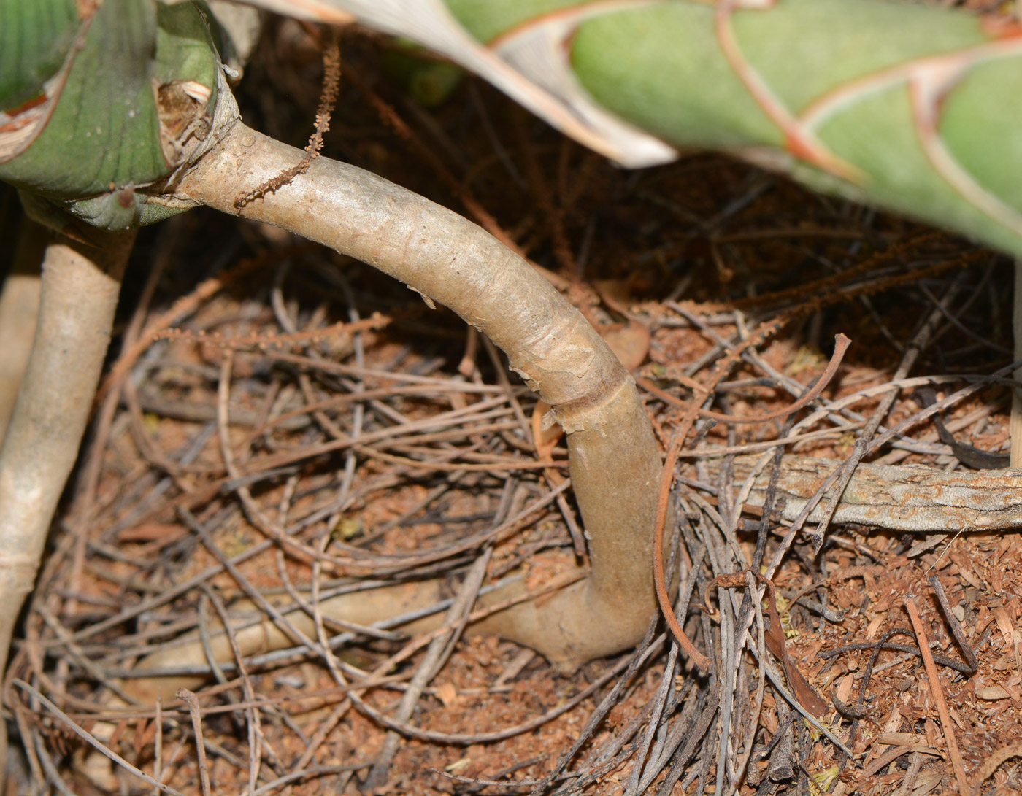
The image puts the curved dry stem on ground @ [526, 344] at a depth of 26.2 centimetres.
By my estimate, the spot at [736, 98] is 20.1 centimetres from the camera.
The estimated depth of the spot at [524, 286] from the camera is 25.9 centimetres.
